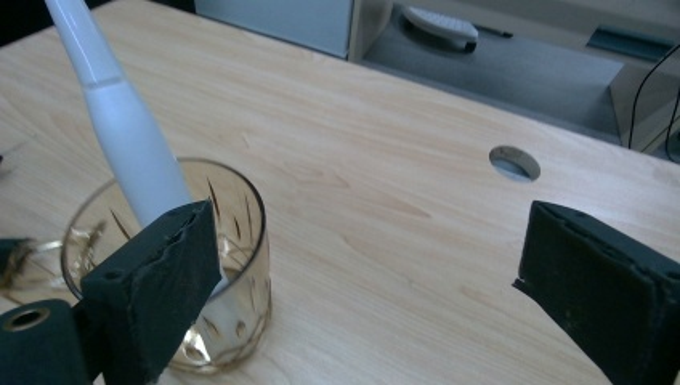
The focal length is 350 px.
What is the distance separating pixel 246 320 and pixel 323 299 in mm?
77

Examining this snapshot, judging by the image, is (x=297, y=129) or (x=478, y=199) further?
(x=297, y=129)

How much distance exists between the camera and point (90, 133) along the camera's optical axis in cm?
31.0

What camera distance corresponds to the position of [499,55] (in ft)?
5.312

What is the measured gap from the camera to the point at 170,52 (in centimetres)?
40.2

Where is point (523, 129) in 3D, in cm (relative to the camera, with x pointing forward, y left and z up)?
(37.0, -19.7, 6.7)

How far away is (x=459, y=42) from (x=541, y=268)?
1.819 m

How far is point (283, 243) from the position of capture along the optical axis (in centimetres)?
25.7

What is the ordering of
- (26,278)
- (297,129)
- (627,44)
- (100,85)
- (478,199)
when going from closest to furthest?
(100,85) → (26,278) → (478,199) → (297,129) → (627,44)

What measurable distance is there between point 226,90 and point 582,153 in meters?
0.375

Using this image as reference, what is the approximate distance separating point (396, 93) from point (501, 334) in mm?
264

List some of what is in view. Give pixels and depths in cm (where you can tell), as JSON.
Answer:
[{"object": "white toothbrush", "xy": [127, 151], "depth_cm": 13.3}, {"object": "glass cup", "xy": [246, 302]}, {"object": "counter", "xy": [385, 209], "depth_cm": 28.5}]

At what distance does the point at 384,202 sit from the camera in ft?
0.950

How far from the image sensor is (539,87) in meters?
1.478

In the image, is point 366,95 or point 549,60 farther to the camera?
point 549,60

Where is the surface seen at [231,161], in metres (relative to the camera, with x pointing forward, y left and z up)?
(0.303, 0.094, 0.027)

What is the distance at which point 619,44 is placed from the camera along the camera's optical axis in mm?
1042

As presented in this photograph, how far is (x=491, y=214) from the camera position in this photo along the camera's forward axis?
0.957 feet
